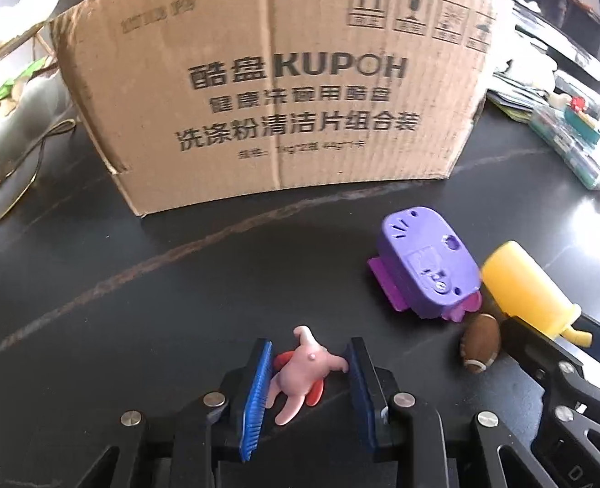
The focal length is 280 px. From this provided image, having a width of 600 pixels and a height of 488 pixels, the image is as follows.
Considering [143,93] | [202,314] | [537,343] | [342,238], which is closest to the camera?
[537,343]

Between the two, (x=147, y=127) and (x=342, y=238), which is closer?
(x=147, y=127)

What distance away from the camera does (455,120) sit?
0.15 metres

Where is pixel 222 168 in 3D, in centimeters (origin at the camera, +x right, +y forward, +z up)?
(-4.6, 16.1, 4.6)

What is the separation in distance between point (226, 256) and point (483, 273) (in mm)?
146

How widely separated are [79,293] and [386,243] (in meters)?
0.20

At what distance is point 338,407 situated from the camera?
0.364 feet

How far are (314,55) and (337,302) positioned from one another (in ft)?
0.41

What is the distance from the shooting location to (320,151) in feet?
0.53

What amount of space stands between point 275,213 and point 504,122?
0.34 m

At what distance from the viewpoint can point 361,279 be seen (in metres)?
0.15

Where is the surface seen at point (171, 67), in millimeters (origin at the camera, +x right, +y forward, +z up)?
(-59, 101, 83)

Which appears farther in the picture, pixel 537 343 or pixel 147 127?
pixel 147 127

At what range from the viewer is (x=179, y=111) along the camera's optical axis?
0.402ft

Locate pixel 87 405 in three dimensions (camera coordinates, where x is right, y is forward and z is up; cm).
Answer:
(-12.3, 10.5, -8.6)

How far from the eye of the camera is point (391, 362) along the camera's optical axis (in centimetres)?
12.2

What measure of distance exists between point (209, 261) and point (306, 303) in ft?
0.20

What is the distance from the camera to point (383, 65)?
0.12 metres

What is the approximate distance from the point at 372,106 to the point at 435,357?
13.7 centimetres

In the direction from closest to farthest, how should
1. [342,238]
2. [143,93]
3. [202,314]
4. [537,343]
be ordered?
[537,343], [143,93], [202,314], [342,238]

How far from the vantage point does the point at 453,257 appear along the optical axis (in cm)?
12.5

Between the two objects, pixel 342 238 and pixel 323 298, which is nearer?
pixel 323 298

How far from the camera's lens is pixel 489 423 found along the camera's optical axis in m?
0.05
